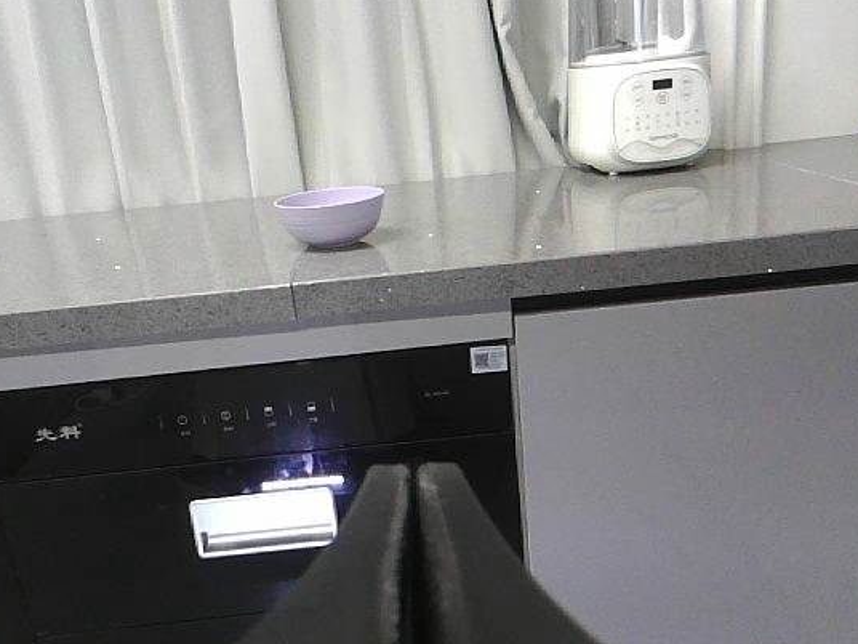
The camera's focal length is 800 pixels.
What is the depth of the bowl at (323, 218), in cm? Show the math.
Actual size ≈ 11.2 cm
Opposite edges: (284, 223), (379, 212)
Size in pixels = √((379 − 284)² + (223 − 212)²) = 96 px
Distance = focal length × actual size ÷ size in pixels = 800 × 11.2 ÷ 96 = 93.3 cm
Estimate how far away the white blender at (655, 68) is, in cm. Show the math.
Actual size ≈ 20.3 cm
Opposite edges: (570, 68), (708, 68)
Size in pixels = 708 − 570 = 138 px
Distance = focal length × actual size ÷ size in pixels = 800 × 20.3 ÷ 138 = 117.7 cm
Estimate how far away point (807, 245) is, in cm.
80.8
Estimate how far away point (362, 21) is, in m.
1.347
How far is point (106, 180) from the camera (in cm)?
142.7
